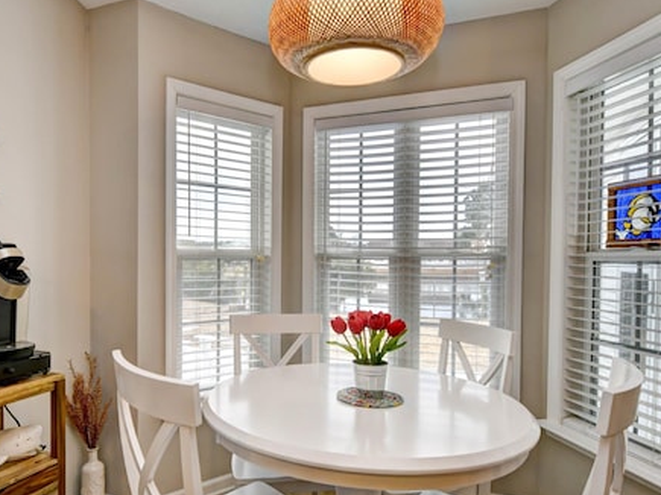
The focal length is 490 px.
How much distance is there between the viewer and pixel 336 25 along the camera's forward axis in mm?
1497

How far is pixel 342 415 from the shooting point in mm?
1599

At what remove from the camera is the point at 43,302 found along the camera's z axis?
2118mm

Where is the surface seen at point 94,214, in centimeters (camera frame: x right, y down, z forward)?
(-122, -17, 239)

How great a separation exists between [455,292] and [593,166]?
0.88 m

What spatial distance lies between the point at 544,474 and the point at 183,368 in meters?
1.92

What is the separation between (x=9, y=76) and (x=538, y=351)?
2.82 m

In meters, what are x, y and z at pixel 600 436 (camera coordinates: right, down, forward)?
(0.61, 0.43, 1.18)

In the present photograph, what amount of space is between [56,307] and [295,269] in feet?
4.56

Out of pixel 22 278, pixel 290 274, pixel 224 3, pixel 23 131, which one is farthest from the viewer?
pixel 290 274

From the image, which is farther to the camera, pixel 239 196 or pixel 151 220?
pixel 239 196

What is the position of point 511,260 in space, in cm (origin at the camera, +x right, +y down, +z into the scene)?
(92, 7, 266)

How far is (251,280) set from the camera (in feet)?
9.38

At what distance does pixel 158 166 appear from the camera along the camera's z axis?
7.86ft

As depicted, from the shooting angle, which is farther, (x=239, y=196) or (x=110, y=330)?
(x=239, y=196)

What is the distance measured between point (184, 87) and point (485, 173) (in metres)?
1.64

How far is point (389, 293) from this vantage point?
9.39ft

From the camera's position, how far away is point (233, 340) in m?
2.62

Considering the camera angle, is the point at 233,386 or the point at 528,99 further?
the point at 528,99

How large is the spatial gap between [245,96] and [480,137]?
1.31 metres

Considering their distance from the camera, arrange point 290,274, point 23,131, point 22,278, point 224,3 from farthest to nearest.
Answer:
point 290,274, point 224,3, point 23,131, point 22,278

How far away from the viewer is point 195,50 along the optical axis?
2.57m

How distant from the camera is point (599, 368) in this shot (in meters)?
2.32
